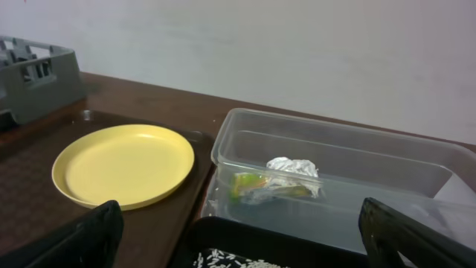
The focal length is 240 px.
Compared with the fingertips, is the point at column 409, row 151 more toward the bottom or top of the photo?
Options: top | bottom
top
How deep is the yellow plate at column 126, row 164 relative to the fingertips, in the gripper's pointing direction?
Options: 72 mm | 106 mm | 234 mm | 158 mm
234 mm
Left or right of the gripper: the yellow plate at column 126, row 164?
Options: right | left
left
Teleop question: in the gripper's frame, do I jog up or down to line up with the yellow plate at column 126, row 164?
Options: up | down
down
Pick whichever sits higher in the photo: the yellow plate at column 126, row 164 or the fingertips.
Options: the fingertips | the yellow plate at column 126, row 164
the yellow plate at column 126, row 164
